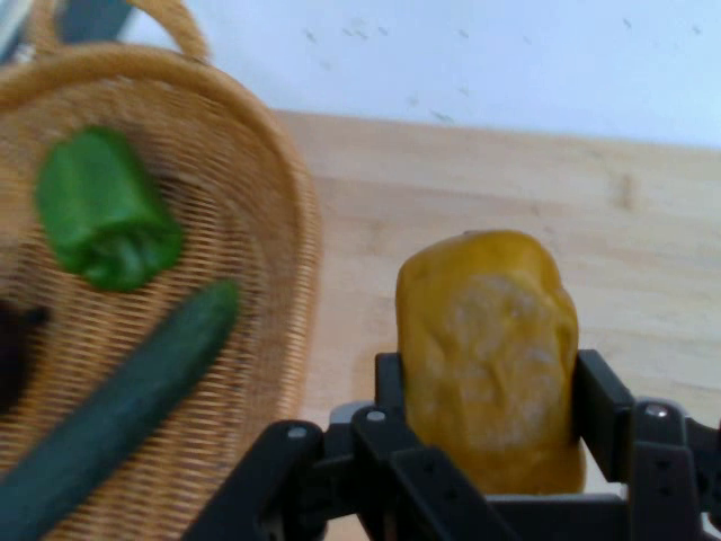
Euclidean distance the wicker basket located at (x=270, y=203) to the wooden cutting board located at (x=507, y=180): 141 mm
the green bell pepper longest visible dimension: 90 mm
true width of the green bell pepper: 63 mm
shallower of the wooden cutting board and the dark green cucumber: The dark green cucumber
